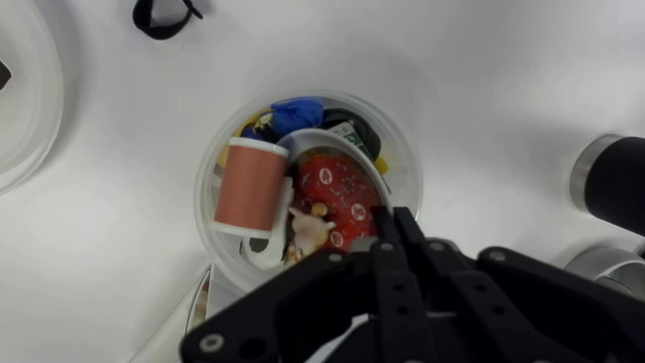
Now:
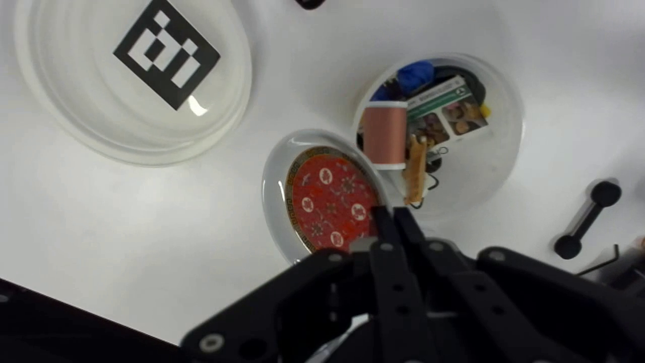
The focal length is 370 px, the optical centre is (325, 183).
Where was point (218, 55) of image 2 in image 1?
[10, 74]
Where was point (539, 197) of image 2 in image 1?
hidden
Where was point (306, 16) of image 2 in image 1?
[156, 46]
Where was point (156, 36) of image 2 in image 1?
out of view
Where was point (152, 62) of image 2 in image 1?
out of view
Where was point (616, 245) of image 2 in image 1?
hidden
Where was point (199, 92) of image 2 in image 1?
out of view
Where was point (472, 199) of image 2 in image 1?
hidden
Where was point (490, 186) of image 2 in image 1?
hidden
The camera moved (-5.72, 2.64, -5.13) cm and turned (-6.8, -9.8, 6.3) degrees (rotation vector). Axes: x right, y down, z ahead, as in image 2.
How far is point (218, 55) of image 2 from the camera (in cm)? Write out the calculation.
Match in image 1: (10, 74)
Lens distortion: small
Corrected for the turn = (10, 74) rotated by (6.8, 9.8, -6.3) degrees = (87, 70)
Shift in x = 87 - 218 = -131 px
Pixels from centre = 87 - 325 = -238 px
Depth = (focal length · move right - pixels from centre · move ahead) / shift = (370 · (-5.72) - (-238) · (-5.13)) / (-131) = (-2116.4 - 1220.94) / (-131) = -3337.34 / (-131) = 25.5 cm
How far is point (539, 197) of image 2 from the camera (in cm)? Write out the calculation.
Match in image 1: hidden, so can't triangulate
Depth by eye ≈ 35.5 cm
